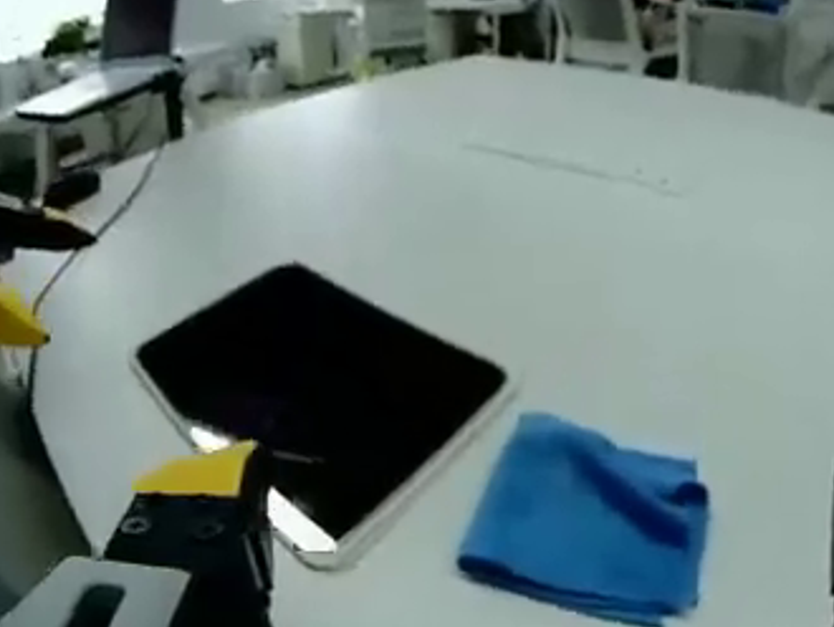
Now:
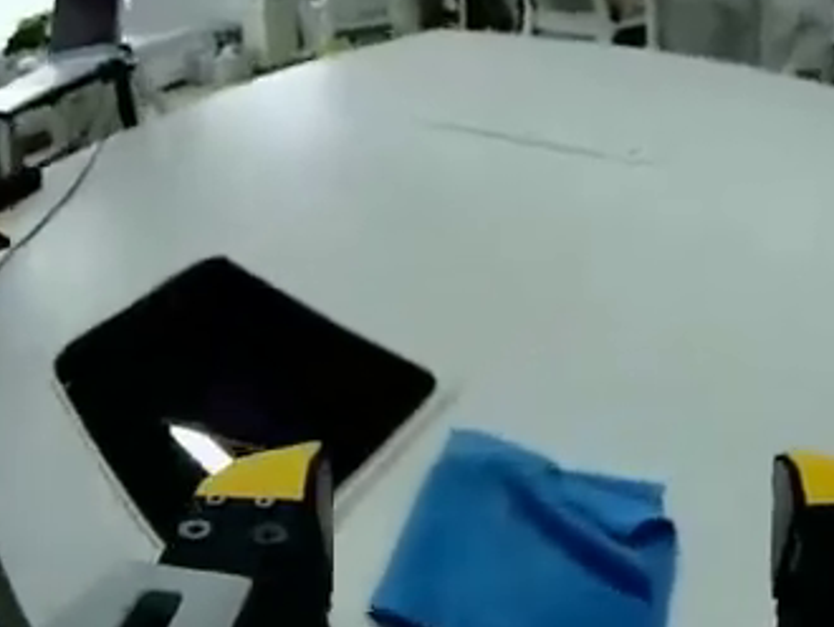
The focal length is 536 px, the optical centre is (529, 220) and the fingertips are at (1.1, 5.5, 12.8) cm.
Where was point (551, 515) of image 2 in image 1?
[609, 480]
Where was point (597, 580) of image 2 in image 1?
[645, 533]
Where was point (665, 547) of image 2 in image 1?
[699, 510]
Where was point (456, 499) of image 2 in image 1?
[528, 468]
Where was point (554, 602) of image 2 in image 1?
[610, 551]
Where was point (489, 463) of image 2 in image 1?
[554, 440]
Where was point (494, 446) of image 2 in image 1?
[558, 425]
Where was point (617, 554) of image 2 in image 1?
[664, 511]
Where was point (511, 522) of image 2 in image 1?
[576, 487]
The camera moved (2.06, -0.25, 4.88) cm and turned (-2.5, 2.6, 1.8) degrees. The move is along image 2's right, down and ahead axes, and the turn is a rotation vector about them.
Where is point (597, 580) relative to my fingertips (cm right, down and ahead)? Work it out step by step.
Same point in image 1: (645, 533)
Lens distortion: too large to triangulate
Depth by eye ≈ 15.7 cm
Right of the camera ≈ 2.4 cm
Down from the camera ≈ 12.7 cm
From the fingertips = (right, down, depth) - fingertips = (2.4, 12.7, 15.7) - (1.1, 5.5, 12.8) = (1.3, 7.2, 2.9) cm
Is that point where the fingertips would close? no
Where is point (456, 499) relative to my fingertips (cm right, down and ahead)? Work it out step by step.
Same point in image 1: (528, 468)
Lens distortion: too large to triangulate
Depth by eye ≈ 18.5 cm
Right of the camera ≈ -2.8 cm
Down from the camera ≈ 10.7 cm
From the fingertips = (right, down, depth) - fingertips = (-2.8, 10.7, 18.5) - (1.1, 5.5, 12.8) = (-3.9, 5.2, 5.7) cm
Is that point where the fingertips would close? no
